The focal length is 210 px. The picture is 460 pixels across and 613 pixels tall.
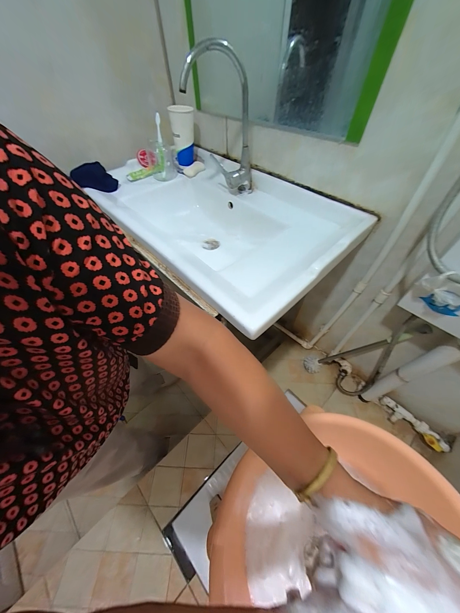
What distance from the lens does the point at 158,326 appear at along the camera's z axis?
0.191 metres

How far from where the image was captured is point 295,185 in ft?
2.036

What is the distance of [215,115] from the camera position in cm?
66.2

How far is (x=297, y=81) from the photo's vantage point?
47.4cm

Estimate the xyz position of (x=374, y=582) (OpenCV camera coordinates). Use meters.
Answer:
(0.104, 0.199, 0.151)

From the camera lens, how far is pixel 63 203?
14.6 cm

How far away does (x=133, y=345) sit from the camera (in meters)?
0.191

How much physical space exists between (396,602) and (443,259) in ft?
1.644

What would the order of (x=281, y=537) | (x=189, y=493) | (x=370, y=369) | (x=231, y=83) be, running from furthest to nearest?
(x=370, y=369) > (x=189, y=493) > (x=231, y=83) > (x=281, y=537)

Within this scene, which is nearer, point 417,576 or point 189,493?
point 417,576

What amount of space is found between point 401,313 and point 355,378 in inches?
17.08

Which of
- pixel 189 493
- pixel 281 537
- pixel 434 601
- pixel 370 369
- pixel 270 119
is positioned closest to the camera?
pixel 434 601

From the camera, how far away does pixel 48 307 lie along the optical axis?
0.474ft

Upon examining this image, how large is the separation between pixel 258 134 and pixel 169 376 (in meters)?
1.120

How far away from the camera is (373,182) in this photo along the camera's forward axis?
1.638ft

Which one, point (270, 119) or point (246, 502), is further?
point (270, 119)

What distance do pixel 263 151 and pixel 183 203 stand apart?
12.41 inches

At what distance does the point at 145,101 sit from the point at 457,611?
112.6 cm

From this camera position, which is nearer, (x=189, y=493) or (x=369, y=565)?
(x=369, y=565)

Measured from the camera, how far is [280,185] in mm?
645

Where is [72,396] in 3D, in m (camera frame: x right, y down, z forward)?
(-0.169, 0.096, 0.225)

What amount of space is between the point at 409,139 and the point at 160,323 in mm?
610

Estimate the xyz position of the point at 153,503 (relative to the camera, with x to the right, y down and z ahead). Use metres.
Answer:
(-0.261, 0.671, 0.714)
